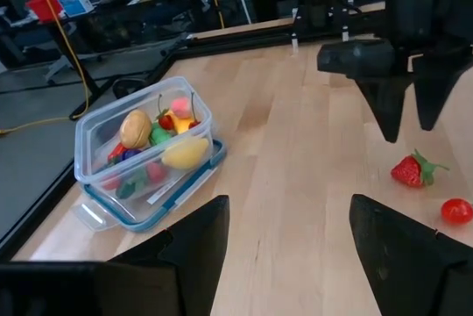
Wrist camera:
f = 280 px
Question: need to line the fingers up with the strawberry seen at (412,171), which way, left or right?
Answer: right

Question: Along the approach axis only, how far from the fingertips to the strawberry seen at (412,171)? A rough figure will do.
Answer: ~0.17 meters

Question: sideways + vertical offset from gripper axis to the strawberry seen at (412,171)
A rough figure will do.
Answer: right: 0.15 meters and down: 0.05 meters

